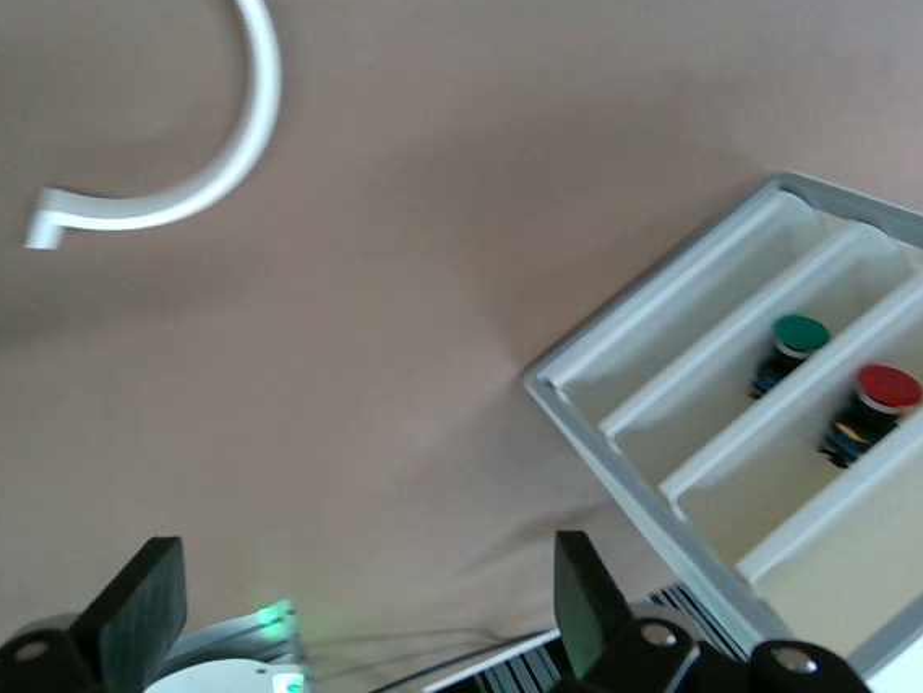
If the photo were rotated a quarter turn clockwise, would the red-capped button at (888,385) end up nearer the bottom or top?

Bottom.

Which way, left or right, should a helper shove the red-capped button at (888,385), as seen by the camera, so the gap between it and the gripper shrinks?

Left.

